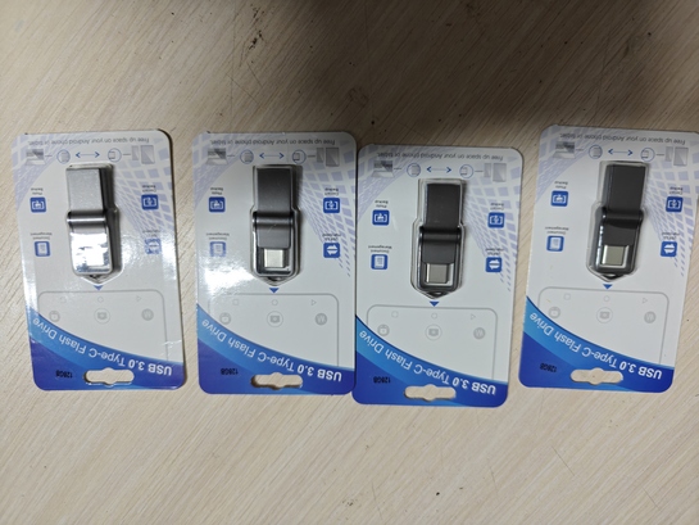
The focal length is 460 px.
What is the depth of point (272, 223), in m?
0.189
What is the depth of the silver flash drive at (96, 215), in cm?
19.3
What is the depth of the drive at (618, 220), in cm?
19.1
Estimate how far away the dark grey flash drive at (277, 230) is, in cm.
19.2
